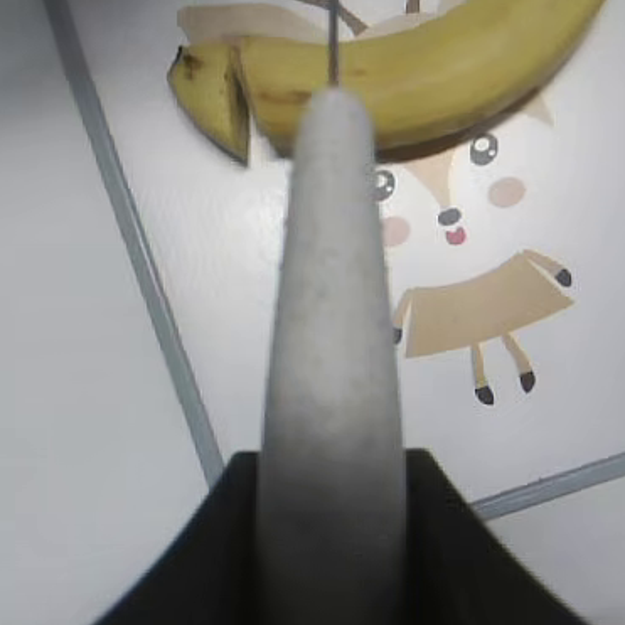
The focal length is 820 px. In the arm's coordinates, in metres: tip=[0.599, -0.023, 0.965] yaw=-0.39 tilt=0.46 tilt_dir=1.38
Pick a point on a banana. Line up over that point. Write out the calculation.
Banana: pixel (201, 78)
Spot straight below the gripper: (333, 520)
Error right in the picture: about -0.056 m
Error up in the picture: about 0.121 m
Picture right, in the arm's axes = (cos(yaw), sin(yaw)) = (cos(-0.39), sin(-0.39)) = (0.925, -0.380)
Picture up, in the arm's axes = (-sin(yaw), cos(yaw)) = (0.380, 0.925)
Move = error right * picture right + error up * picture up = -0.056 * (0.925, -0.380) + 0.121 * (0.380, 0.925) = (-0.006, 0.133) m
New position = tip + move = (0.599, -0.023) + (-0.006, 0.133) = (0.593, 0.110) m
Length of the move = sqrt((-0.006)^2 + 0.133^2) = 0.133 m
Lined up before moving (within 0.02 m)? 0.133 >= 0.02, so no
